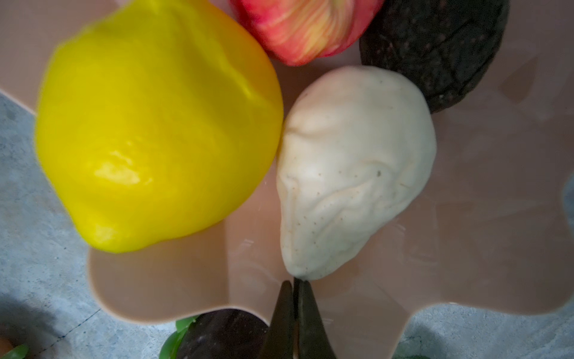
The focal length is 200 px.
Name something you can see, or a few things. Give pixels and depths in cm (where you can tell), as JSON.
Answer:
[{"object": "lemon", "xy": [155, 124], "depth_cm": 4.9}, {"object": "bowl", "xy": [186, 279]}, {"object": "cream pear", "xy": [350, 174], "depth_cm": 6.3}]

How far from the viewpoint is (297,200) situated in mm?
72

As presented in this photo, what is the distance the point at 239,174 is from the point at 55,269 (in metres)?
0.177

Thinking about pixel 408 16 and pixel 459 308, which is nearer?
pixel 408 16

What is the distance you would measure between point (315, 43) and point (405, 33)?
3.8 centimetres

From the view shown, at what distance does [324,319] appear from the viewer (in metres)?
0.099

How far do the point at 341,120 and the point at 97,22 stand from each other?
0.225 ft

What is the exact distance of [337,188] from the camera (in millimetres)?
65

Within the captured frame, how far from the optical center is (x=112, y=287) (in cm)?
7.0

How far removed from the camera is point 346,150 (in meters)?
0.063

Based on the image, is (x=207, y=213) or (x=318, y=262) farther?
(x=318, y=262)

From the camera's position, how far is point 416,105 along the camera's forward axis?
7.0 cm

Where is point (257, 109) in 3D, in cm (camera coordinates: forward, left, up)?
(6.2, 1.2, 1.9)

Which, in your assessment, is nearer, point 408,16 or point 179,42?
point 179,42

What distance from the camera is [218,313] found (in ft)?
0.378

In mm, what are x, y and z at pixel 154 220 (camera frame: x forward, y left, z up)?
(57, 40, -12)

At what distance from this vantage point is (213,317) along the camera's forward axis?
0.114 meters

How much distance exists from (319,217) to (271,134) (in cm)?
3.2
